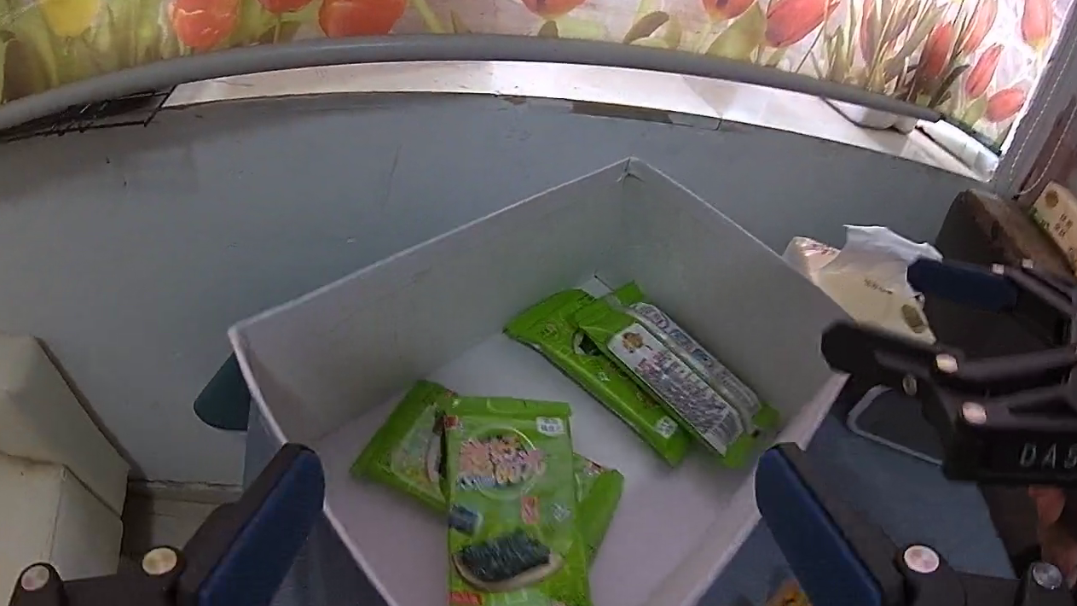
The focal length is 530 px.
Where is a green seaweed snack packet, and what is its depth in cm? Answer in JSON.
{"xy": [664, 361], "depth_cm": 34.4}
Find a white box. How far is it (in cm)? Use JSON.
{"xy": [328, 361], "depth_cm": 25.6}
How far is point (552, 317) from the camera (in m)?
0.38
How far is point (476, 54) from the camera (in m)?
0.32
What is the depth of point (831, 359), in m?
0.16
